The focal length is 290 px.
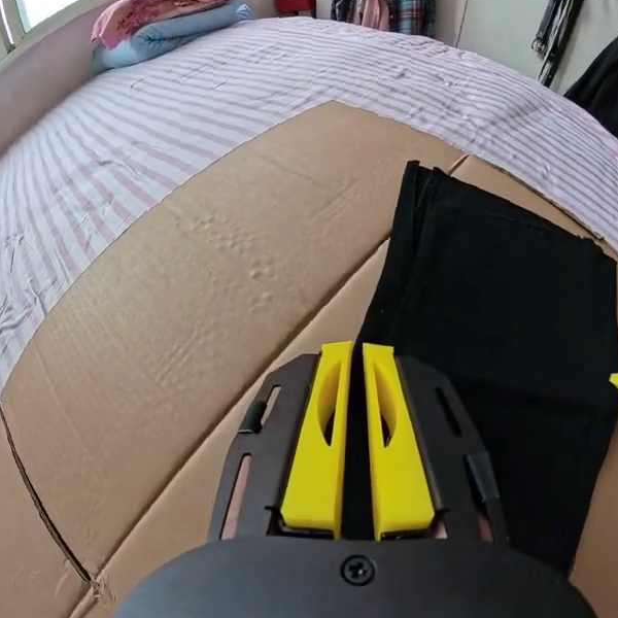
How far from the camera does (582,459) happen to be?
0.547 feet

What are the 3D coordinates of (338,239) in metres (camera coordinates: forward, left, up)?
(0.314, -0.031, 0.077)

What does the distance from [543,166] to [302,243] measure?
19.73 inches

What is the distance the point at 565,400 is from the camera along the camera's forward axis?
19.6cm

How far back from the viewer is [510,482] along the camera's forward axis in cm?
17.3

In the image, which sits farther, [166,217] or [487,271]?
[166,217]

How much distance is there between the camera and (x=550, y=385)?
0.20 meters

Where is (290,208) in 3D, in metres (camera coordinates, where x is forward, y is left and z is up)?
(0.343, 0.024, 0.121)

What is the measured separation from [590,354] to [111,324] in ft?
1.75

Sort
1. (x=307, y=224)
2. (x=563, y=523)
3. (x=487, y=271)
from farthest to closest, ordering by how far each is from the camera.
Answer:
(x=307, y=224), (x=487, y=271), (x=563, y=523)

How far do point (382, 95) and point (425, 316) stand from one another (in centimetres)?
56.3

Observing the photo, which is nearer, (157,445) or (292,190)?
(157,445)

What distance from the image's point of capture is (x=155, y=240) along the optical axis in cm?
34.6

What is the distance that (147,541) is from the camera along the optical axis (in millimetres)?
190

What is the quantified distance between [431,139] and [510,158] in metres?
0.16

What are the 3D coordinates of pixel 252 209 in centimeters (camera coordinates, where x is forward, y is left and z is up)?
(34.9, 7.1, 12.2)

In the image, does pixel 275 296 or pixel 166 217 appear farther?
pixel 166 217

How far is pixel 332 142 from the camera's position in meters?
0.41

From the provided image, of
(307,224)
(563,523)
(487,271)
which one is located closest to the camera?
(563,523)

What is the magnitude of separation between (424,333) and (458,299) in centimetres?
5.4

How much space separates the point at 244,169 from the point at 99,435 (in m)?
0.38

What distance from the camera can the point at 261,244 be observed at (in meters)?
0.32

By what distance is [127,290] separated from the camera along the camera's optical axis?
1.032 ft
